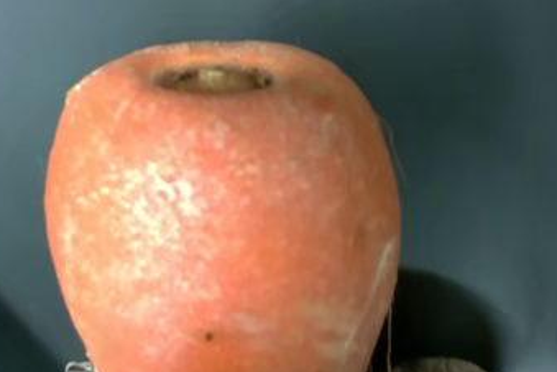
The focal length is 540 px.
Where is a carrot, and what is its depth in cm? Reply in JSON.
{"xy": [224, 201], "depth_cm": 6.1}
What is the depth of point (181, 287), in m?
0.063
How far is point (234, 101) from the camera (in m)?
0.065
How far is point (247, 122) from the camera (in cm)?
6.3
